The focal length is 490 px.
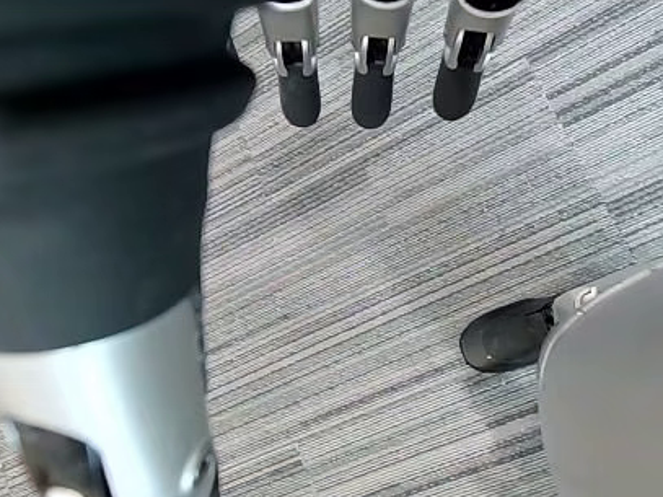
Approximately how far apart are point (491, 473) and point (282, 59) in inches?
18.31

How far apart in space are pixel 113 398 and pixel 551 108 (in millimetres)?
514

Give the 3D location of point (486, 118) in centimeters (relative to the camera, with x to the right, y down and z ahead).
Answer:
(16.1, -13.6, 50.4)

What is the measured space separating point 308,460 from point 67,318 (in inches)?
21.02

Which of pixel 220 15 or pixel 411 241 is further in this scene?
pixel 411 241

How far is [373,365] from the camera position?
525mm

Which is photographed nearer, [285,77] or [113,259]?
[113,259]

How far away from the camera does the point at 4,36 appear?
4.5 cm

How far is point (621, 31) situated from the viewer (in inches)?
18.65

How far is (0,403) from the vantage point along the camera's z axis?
0.068m

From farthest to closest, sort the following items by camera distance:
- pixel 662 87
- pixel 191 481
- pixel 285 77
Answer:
1. pixel 662 87
2. pixel 285 77
3. pixel 191 481

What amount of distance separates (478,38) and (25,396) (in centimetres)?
14.3

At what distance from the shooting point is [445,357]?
1.650 ft

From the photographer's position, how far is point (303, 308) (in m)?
0.552

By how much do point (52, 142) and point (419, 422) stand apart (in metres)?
0.512

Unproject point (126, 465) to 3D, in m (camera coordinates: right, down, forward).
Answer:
(-0.030, 0.032, 0.074)

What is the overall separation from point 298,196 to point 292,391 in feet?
0.723

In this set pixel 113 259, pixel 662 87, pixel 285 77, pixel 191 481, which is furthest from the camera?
pixel 662 87

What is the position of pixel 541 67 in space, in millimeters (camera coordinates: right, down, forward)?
(214, -185, 492)

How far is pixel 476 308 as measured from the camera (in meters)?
0.495

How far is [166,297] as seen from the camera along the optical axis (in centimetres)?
6.7

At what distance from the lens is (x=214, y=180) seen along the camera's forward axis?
602 mm

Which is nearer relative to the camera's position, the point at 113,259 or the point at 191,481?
the point at 113,259
